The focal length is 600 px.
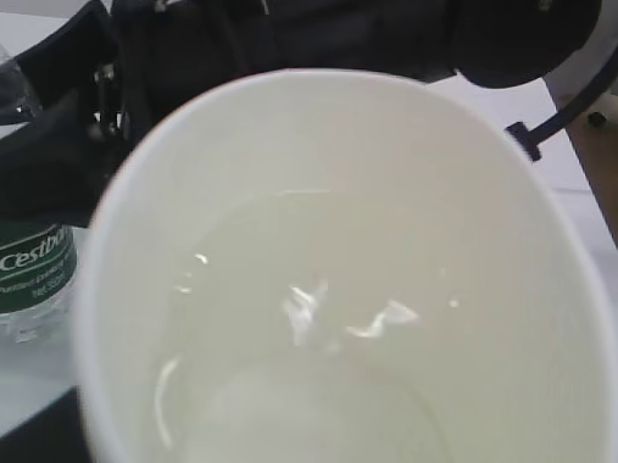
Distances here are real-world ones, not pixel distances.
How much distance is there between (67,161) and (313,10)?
9.9cm

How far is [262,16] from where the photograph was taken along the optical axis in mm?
204

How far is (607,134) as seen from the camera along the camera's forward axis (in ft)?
4.538

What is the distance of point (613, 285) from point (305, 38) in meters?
0.232

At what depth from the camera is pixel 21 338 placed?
28.0 cm

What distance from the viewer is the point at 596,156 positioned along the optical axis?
1316mm

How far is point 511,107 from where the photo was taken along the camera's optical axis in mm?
464

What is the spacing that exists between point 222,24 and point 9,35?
40.0 centimetres

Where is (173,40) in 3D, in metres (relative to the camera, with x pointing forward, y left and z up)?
(0.205, 0.047, 0.066)

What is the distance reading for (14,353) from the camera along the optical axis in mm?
276

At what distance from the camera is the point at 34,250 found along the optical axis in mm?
252

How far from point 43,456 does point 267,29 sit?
0.540ft

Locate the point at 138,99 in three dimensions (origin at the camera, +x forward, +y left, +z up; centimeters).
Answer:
(20.4, 5.9, 4.5)

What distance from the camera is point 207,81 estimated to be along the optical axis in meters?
0.204

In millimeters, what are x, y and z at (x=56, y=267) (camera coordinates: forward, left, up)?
(267, 111, -16)

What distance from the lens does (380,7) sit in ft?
0.669

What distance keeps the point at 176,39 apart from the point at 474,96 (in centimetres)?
32.9

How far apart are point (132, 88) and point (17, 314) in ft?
0.424
